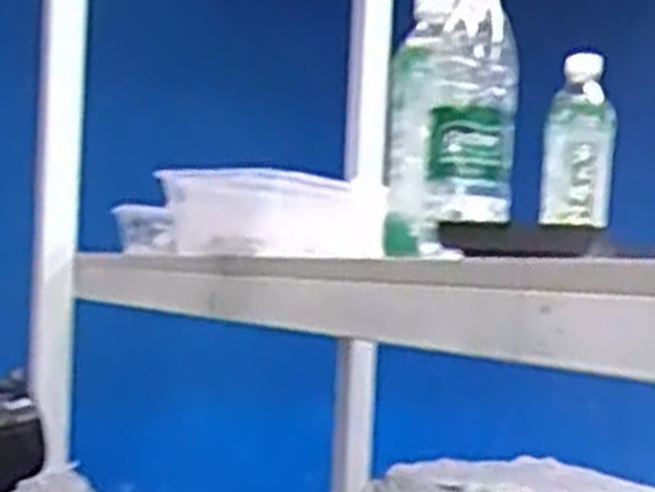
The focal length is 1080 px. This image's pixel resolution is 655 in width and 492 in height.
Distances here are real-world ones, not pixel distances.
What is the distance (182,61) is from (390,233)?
0.613m

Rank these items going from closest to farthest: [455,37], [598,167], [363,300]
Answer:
[455,37] → [598,167] → [363,300]

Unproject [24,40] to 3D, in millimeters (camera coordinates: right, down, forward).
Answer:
(-394, -267, 1467)

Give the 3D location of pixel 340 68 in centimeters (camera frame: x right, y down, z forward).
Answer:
(2.0, -26.2, 163.2)

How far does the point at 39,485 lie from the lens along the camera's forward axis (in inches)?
42.63

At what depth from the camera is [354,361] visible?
4.772 ft

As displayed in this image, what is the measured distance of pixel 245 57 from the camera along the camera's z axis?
1.467m

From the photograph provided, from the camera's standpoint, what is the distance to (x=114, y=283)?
4.278 ft

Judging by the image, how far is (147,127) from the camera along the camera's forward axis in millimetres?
1294

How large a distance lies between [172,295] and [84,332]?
0.115 meters

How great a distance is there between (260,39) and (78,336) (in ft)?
1.538

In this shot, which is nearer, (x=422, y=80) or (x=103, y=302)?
(x=422, y=80)

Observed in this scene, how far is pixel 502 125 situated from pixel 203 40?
0.687m

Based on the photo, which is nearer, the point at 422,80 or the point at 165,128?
the point at 422,80

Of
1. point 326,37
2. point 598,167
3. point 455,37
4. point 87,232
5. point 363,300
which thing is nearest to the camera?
point 455,37

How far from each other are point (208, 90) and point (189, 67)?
5.2 cm

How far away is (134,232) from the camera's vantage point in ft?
4.232

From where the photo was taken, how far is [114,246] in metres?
1.304

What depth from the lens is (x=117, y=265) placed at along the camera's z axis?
128.2cm

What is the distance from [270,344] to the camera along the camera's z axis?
168.2cm

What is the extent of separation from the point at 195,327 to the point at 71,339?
0.222 m

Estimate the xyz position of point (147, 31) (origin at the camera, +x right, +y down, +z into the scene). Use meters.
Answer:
(-0.205, -0.243, 1.272)

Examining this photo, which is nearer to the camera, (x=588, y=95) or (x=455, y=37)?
(x=455, y=37)
